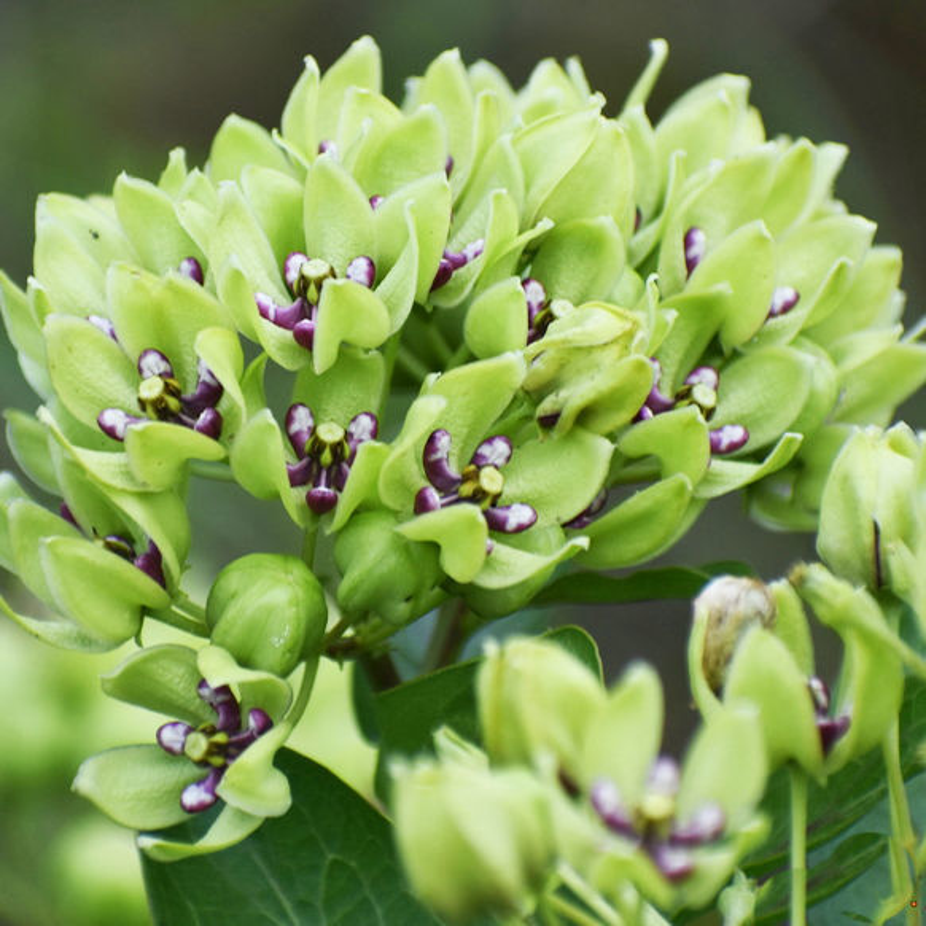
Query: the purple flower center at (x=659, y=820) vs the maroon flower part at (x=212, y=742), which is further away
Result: The maroon flower part
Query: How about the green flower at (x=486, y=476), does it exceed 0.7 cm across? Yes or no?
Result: Yes
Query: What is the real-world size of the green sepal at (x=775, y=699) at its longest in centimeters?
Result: 1.1 cm
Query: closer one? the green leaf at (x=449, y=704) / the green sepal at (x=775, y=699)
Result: The green sepal
